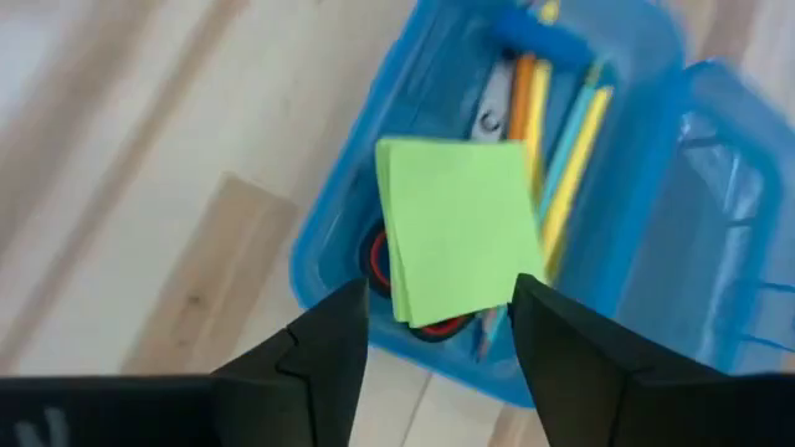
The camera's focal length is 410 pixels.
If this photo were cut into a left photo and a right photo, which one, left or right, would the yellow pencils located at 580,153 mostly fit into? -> right
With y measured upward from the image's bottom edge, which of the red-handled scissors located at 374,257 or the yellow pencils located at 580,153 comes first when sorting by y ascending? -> the red-handled scissors
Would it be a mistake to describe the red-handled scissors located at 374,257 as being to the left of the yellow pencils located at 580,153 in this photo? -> no
